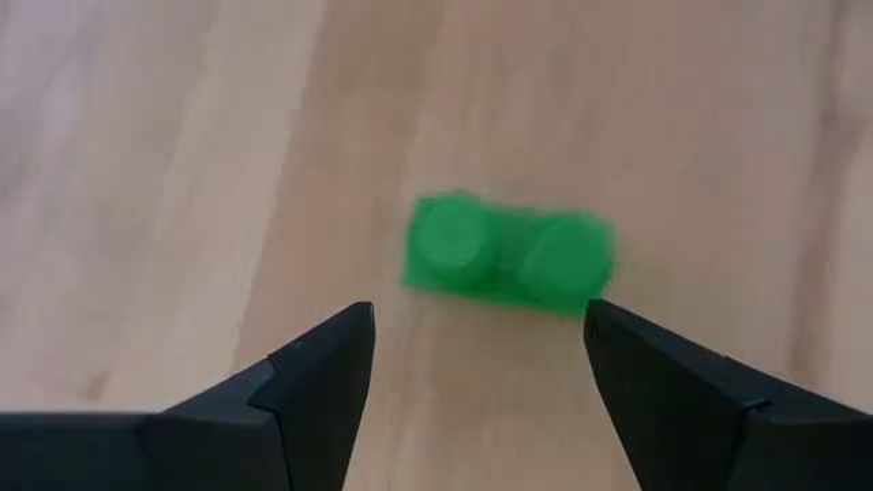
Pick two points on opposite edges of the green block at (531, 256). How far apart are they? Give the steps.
Physical span: about 5.6 cm
Opposite edges: (407, 236), (612, 269)
Span in the image = sqrt((612 - 407)^2 + (269 - 236)^2) = 208 px
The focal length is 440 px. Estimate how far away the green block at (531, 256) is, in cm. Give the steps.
Distance = focal length * physical span / span in the image = 440 * 5.6 / 208 = 11.8 cm
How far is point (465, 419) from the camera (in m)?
0.148
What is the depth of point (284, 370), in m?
0.070
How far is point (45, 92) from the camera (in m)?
0.183
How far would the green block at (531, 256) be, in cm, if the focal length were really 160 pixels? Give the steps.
Distance = focal length * physical span / span in the image = 160 * 5.6 / 208 = 4.3 cm
